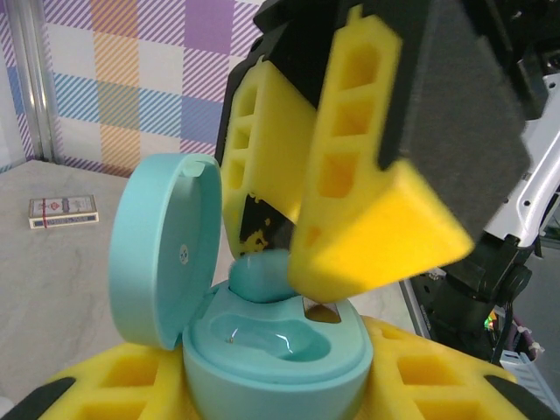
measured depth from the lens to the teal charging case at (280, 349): 7.0 cm
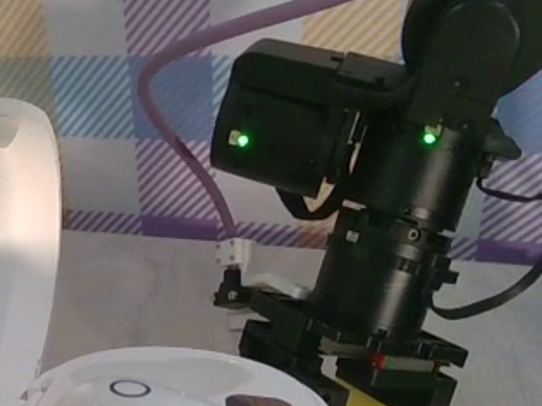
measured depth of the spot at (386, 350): 31.9 cm
